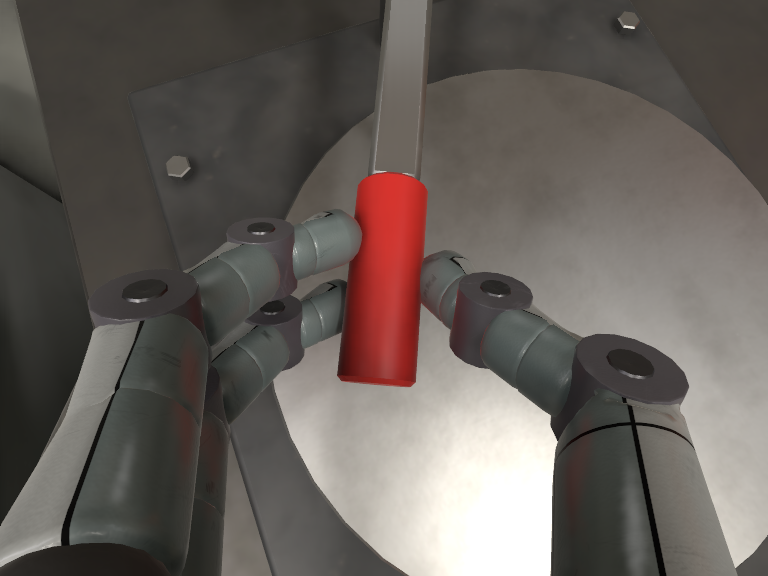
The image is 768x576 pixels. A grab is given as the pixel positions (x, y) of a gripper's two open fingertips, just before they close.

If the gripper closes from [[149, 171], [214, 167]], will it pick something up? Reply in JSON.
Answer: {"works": true}

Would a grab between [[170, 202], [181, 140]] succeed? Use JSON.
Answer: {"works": true}

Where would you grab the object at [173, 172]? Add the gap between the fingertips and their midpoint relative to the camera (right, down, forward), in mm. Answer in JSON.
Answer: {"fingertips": [[155, 189], [207, 153]], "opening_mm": 38, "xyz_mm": [-124, -72, 259]}

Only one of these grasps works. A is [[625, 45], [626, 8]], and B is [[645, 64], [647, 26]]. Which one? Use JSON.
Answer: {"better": "A", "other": "misses"}

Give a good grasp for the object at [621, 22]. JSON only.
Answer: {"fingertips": [[602, 13], [647, 39]]}

